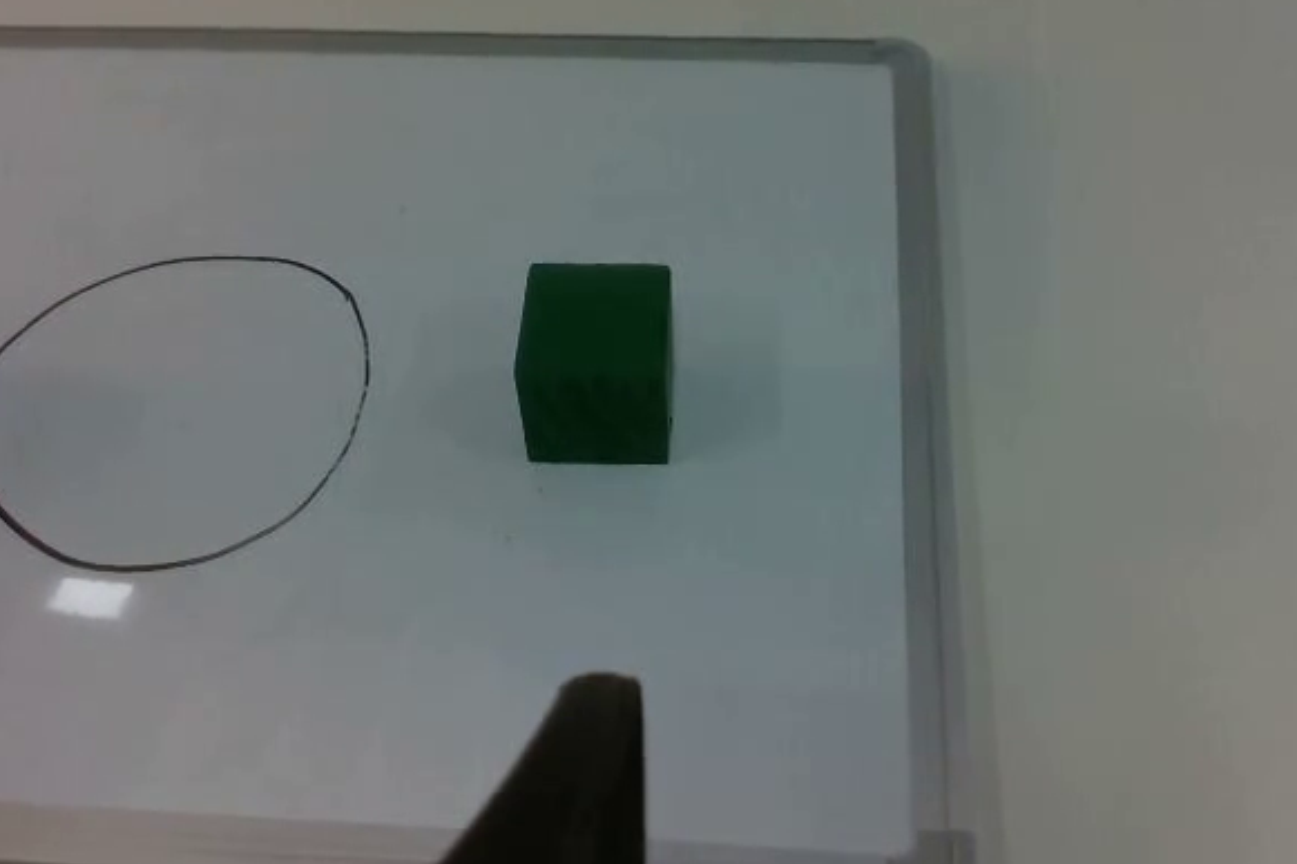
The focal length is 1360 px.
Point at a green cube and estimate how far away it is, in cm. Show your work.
Position in the image: (594, 362)
Edge pixels: (593, 264), (593, 463)
Size in pixels = 463 - 264 = 199 px
Actual size ≈ 6.8 cm
Distance from the camera = focal length × actual size / size in pixels = 1360 × 6.8 / 199 = 46.5 cm
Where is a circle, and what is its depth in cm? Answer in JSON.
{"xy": [175, 409], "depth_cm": 49.7}
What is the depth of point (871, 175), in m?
0.566
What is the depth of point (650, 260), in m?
0.538
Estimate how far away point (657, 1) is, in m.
0.658
